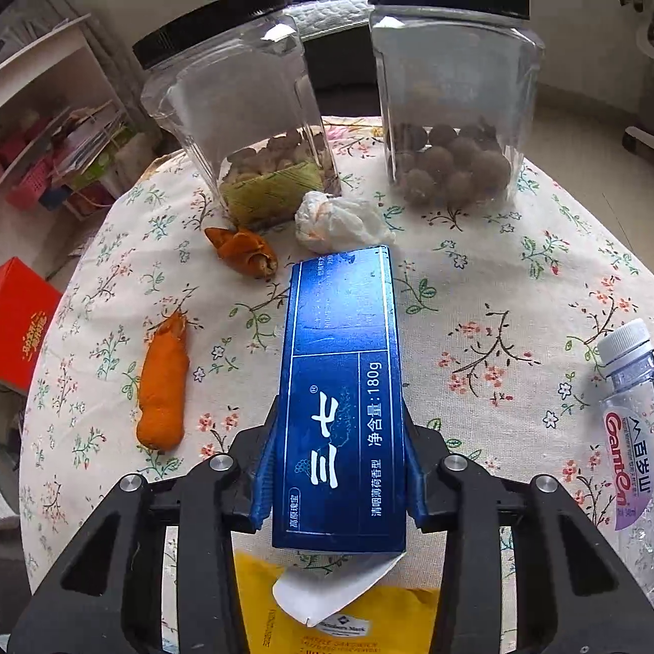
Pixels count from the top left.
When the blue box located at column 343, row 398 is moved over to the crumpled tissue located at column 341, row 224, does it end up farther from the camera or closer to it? Farther.
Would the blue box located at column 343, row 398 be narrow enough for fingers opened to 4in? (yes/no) Yes.
